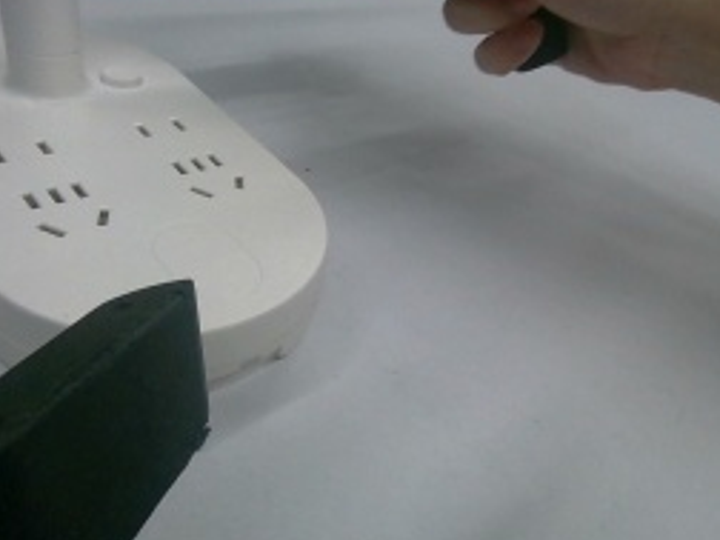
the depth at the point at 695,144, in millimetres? 396
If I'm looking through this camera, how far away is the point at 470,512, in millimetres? 172
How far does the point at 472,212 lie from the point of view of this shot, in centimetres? 28.3
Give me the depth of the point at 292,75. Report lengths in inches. 13.8
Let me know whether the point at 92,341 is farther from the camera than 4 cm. yes
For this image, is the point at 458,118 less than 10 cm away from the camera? no
